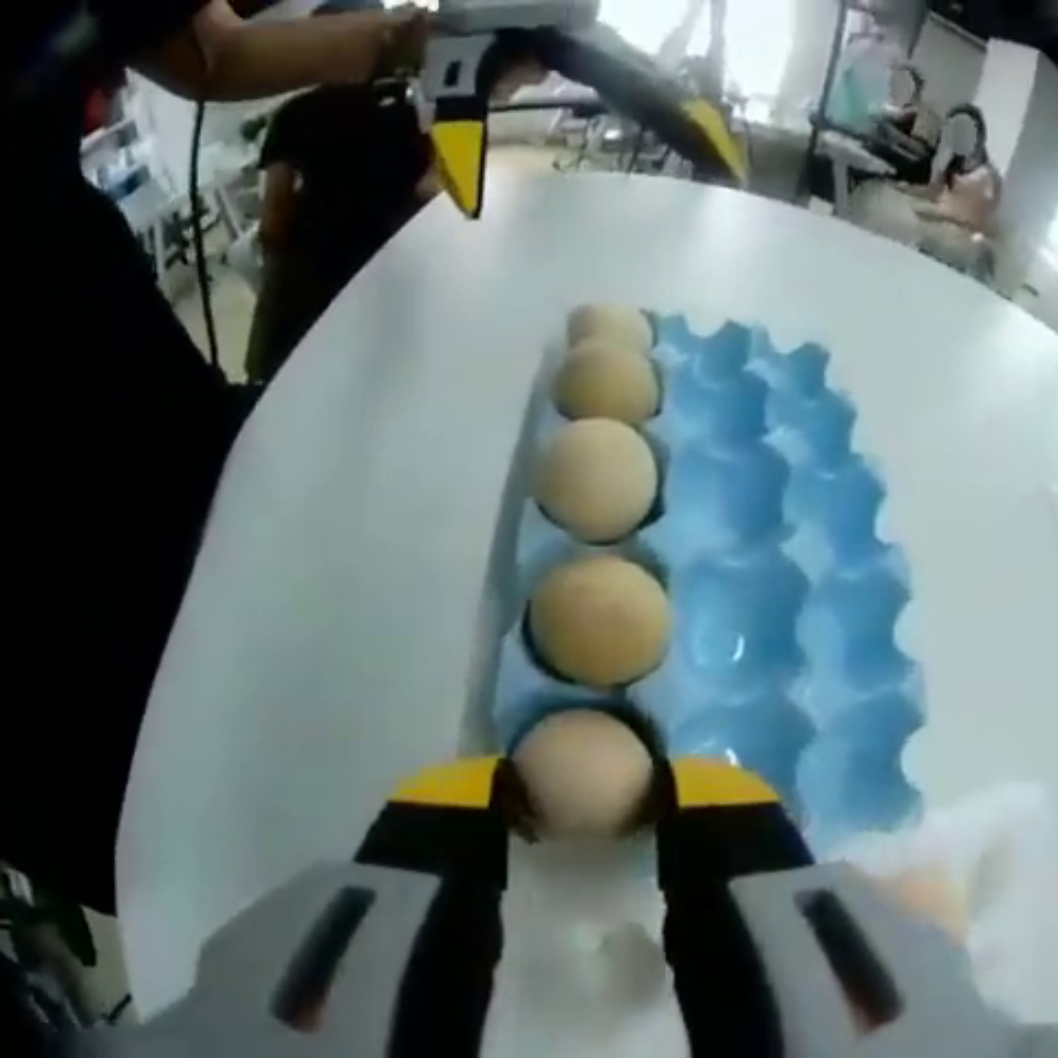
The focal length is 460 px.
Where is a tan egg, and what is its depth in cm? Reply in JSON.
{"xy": [600, 611], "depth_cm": 12.0}
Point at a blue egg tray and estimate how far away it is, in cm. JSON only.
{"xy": [785, 677], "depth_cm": 12.8}
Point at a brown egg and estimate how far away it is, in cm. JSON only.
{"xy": [585, 770], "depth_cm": 10.1}
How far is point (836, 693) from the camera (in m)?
0.129
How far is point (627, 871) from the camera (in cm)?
10.0
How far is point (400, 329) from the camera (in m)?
0.261
